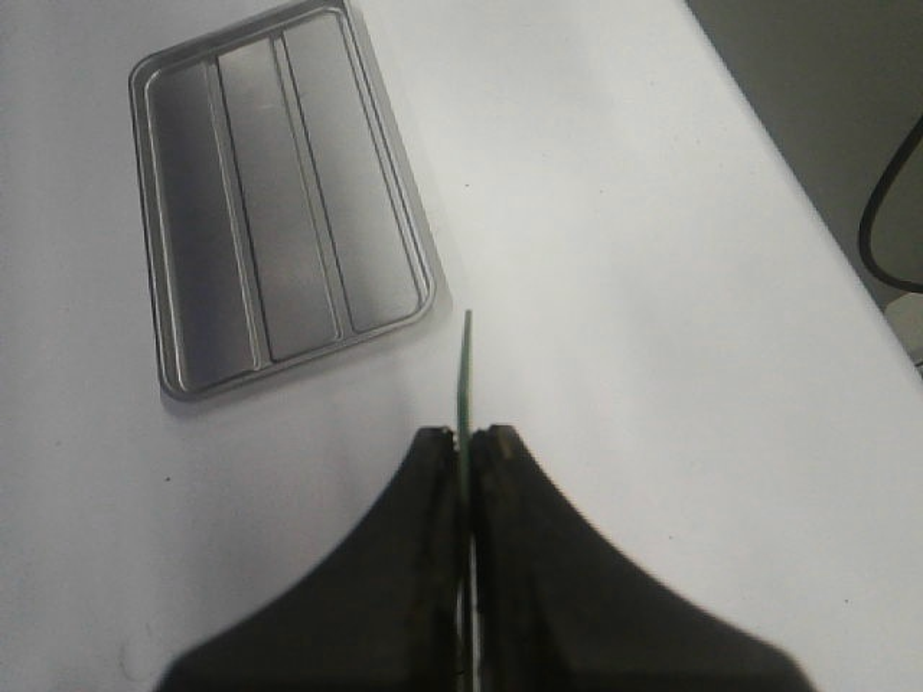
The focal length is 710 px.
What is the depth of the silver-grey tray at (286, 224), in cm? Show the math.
True size ≈ 14.8 cm
Edge pixels: (146, 232), (400, 149)
Apparent size = √((400 - 146)² + (232 - 149)²) = 267 px
Depth = focal length · true size / apparent size = 710 · 14.8 / 267 = 39.4 cm
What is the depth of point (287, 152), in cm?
40.7
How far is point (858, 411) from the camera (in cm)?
29.7
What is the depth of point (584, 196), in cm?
36.2
